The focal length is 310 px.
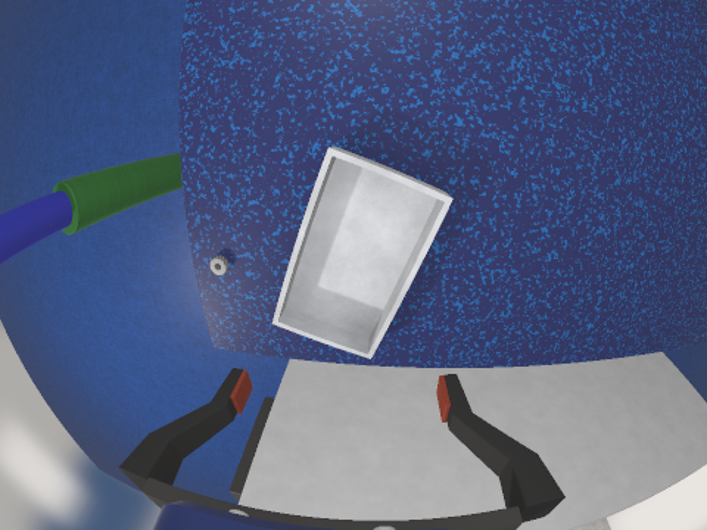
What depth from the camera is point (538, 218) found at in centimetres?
30.7

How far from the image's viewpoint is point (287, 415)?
71.0 cm

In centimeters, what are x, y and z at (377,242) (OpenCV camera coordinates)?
(2.6, -2.5, 33.5)

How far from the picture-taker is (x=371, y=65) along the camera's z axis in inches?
10.34

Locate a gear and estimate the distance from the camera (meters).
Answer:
[217, 267], 0.365 meters

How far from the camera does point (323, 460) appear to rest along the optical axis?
1.950 ft

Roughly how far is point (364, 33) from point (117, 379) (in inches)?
104.87

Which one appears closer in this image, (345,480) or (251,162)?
(251,162)

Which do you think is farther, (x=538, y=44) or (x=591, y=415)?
(x=591, y=415)

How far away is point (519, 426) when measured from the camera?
2.122ft

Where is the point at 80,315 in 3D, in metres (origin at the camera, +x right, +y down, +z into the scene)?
(-1.960, 0.358, 1.582)

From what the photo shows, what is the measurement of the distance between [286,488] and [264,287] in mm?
463

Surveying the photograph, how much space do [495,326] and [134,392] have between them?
8.335ft

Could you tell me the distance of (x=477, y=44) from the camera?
0.787 feet

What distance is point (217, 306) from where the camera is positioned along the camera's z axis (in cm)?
39.6

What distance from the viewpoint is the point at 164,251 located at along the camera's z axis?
50.71 inches

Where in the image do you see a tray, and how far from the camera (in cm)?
(357, 252), 34.2 cm

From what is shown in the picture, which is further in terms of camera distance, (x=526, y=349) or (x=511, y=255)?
(x=526, y=349)

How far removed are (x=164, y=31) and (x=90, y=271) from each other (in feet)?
4.57
